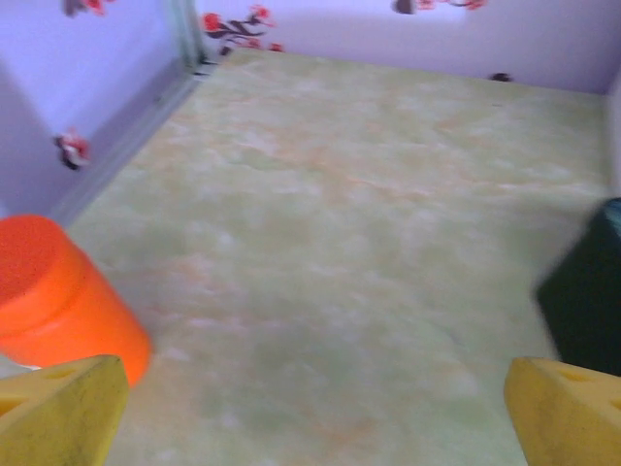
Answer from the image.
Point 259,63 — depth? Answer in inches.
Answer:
~19.0 in
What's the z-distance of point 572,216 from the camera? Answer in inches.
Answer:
~12.1 in
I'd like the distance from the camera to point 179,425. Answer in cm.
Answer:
~21.3 cm
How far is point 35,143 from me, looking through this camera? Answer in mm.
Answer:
~350 mm
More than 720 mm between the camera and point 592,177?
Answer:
No
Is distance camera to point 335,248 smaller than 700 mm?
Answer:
Yes
